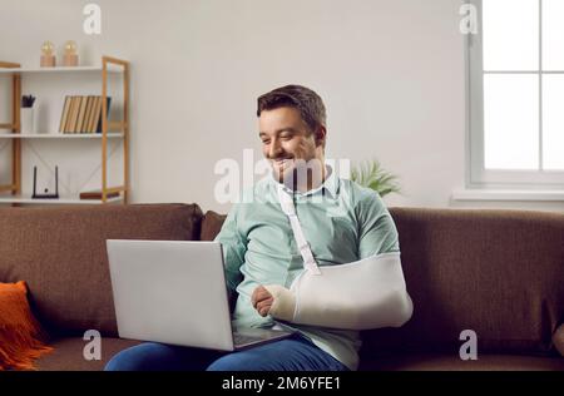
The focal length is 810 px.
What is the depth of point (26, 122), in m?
4.21
